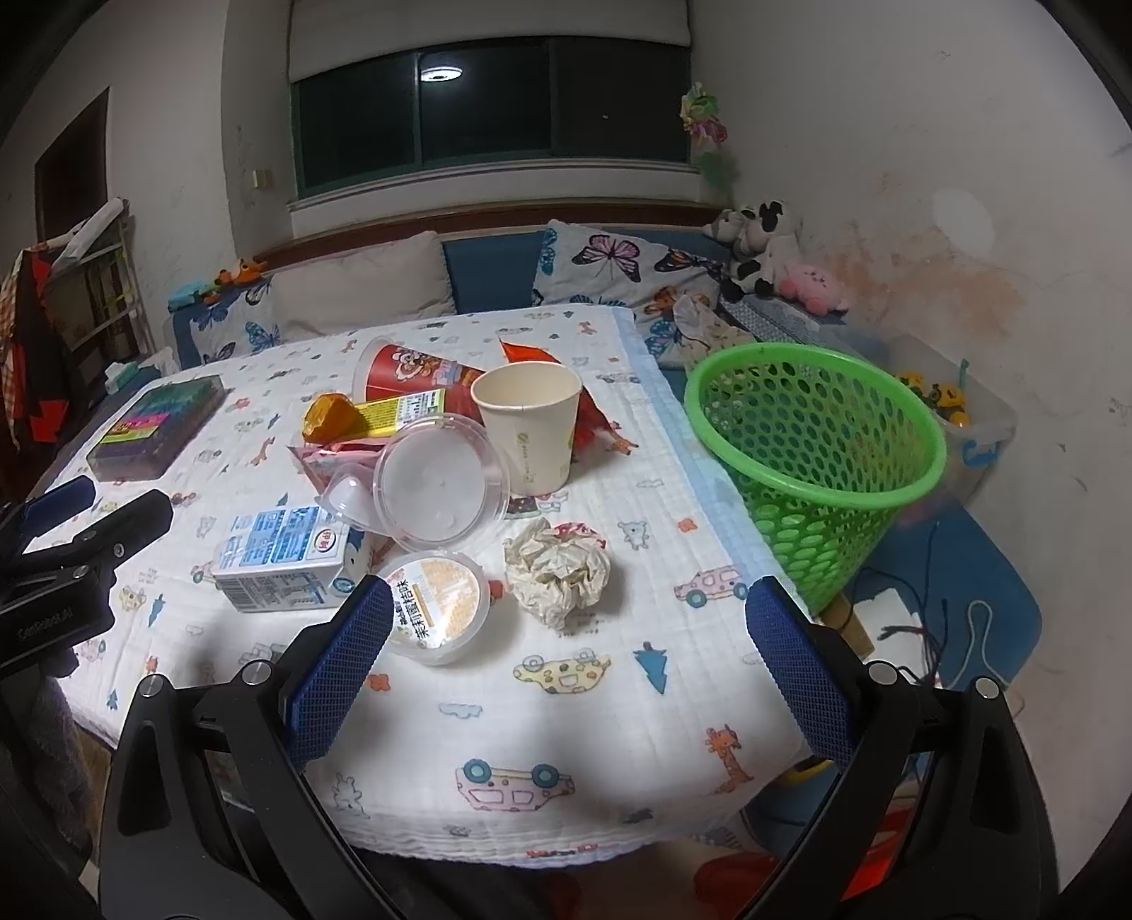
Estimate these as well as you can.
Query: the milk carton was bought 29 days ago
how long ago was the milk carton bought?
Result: 29 days ago
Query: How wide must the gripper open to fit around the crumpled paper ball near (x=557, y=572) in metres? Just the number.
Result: 0.056
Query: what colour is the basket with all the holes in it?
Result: bright green
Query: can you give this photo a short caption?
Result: table clutter beside a plastic basket
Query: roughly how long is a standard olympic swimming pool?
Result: 50 metres
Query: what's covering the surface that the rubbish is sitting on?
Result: a white cloth with cartoon prints
